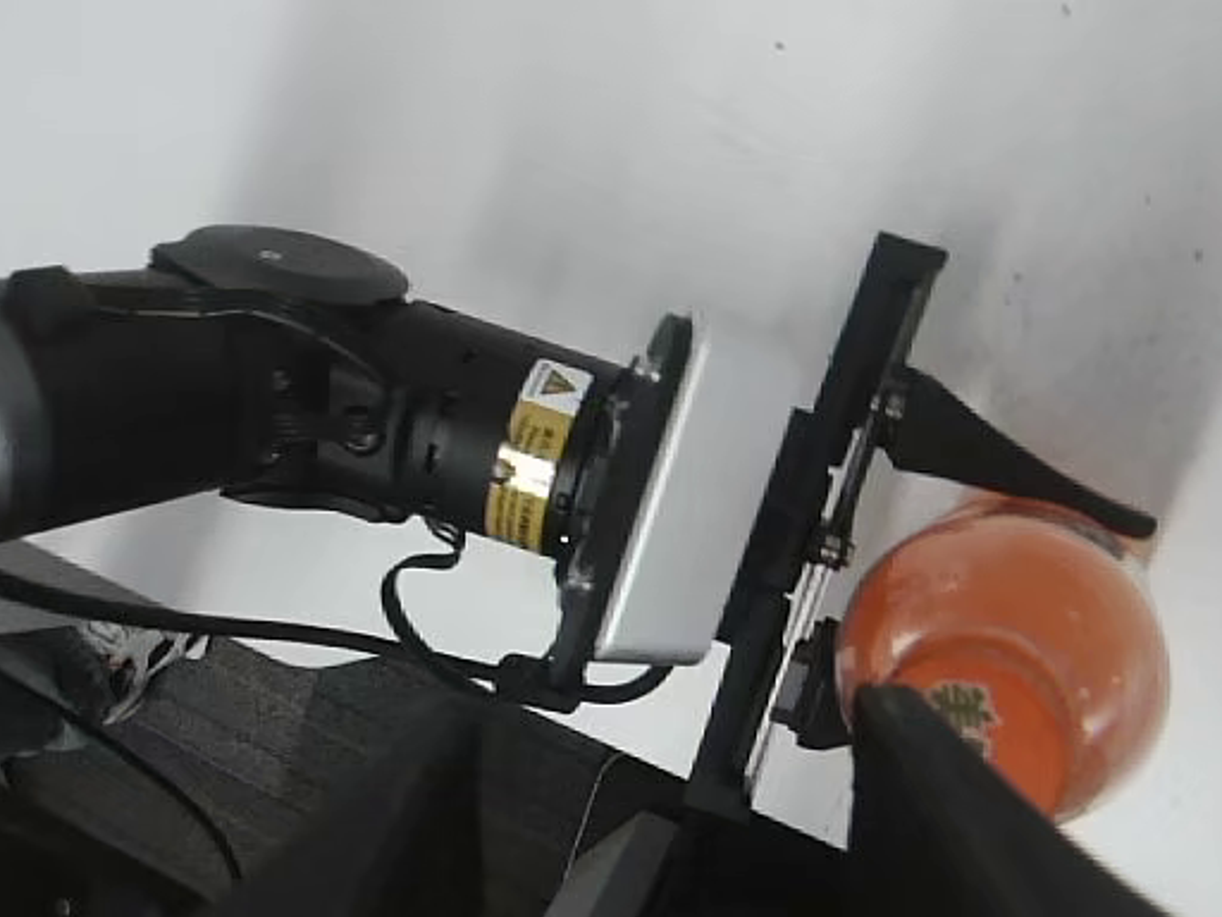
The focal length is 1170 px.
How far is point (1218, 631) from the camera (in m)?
0.371
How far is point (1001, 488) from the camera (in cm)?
30.7
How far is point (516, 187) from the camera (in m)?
0.474
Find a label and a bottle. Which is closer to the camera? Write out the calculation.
Label: pixel (554, 392), depth: about 30.7 cm
Bottle: pixel (994, 657), depth: about 17.8 cm
Comparison: 17.8 < 30.7
Answer: bottle
